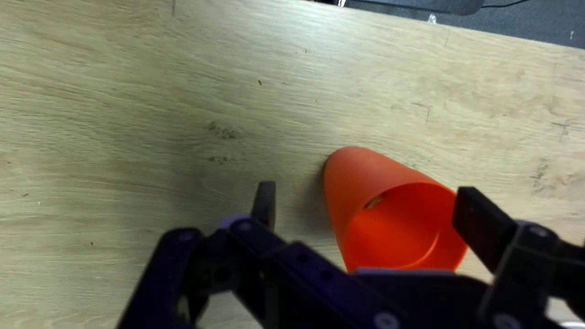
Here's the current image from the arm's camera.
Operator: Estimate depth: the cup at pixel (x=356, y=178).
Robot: roughly 25.0 cm
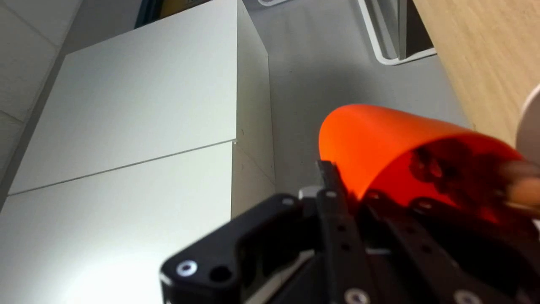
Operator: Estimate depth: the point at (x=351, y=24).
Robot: roughly 124.2 cm
